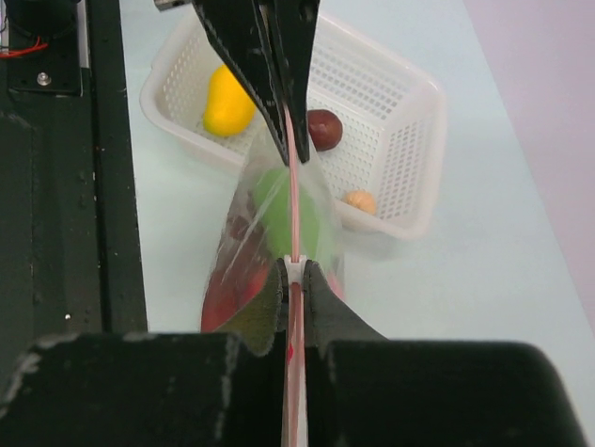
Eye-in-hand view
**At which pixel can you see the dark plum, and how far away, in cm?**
(324, 129), 47.3 centimeters

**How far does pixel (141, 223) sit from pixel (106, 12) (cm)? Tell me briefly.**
Best guess: 30.0 centimeters.

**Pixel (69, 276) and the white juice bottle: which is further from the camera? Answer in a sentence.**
There isn't a white juice bottle in this view.

